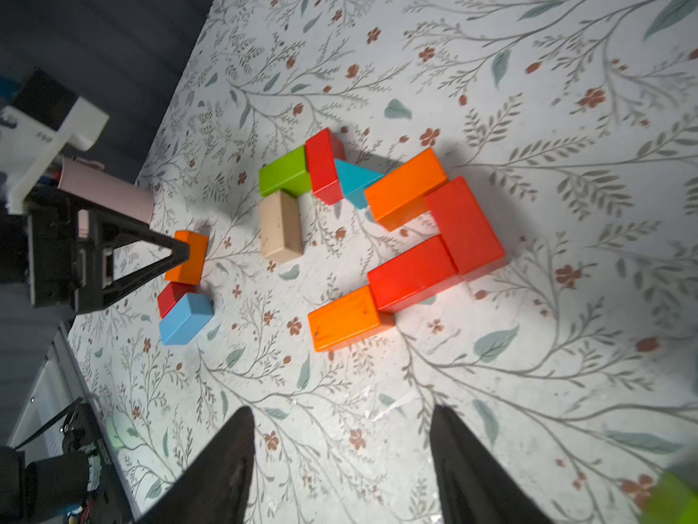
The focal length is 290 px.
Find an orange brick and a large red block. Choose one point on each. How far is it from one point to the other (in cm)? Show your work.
Orange brick: pixel (346, 321), depth: about 22.1 cm
Large red block: pixel (419, 274), depth: about 20.1 cm
Offset across the image: about 6.0 cm
Depth offset = 22.1 - 20.1 = 2.0 cm
Straight-line distance = sqrt(offset across the image^2 + depth offset^2) = sqrt(6.0^2 + 2.0^2) = 6.3 cm
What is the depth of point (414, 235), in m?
0.24
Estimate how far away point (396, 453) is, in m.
0.21
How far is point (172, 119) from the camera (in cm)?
50.5
